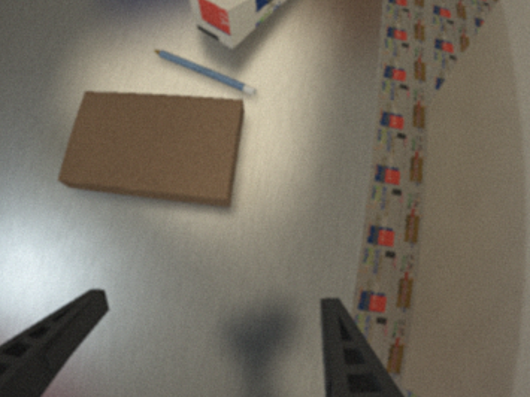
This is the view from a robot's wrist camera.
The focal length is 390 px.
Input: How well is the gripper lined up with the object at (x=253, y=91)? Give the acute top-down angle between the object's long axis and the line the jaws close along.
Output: 26 deg
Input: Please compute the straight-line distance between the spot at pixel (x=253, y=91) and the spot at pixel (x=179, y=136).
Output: 8.2 centimeters
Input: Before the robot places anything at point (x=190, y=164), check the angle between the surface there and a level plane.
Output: 0 deg
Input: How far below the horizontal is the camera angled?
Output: 74 deg
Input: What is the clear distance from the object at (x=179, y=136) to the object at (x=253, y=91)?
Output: 1.8 centimeters
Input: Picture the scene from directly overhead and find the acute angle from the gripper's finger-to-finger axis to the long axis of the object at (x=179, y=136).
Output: 5 deg
